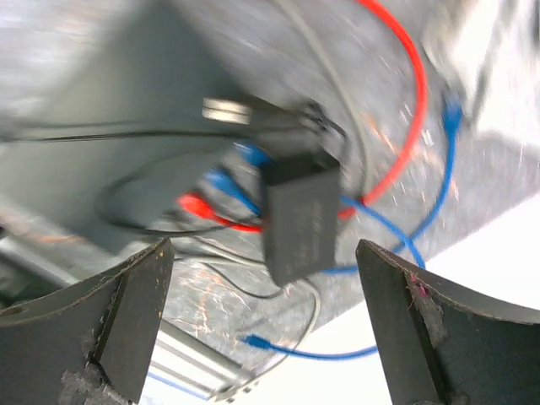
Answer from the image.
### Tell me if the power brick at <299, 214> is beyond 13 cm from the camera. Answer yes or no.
yes

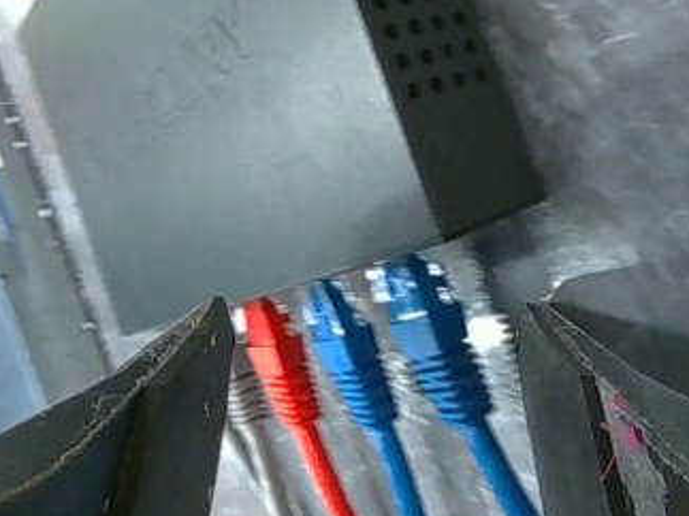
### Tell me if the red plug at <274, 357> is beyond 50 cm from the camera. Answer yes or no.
no

